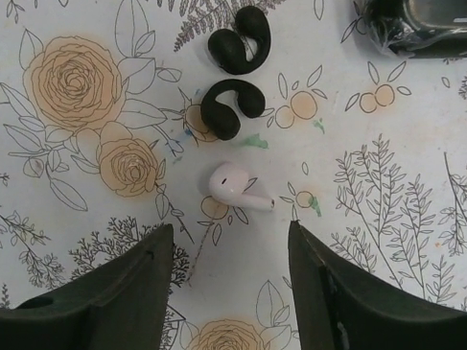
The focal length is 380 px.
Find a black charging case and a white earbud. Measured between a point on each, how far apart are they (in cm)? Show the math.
Black charging case: at (443, 3), depth: about 13.7 cm
White earbud: at (228, 180), depth: about 17.1 cm
Gap in the image plane: about 10.2 cm
Depth gap = 17.1 - 13.7 = 3.4 cm
Total distance = sqrt(gap in the image plane^2 + depth gap^2) = sqrt(10.2^2 + 3.4^2) = 10.8 cm
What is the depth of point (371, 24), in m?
0.148
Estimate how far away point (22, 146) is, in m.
0.164
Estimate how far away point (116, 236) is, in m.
0.175
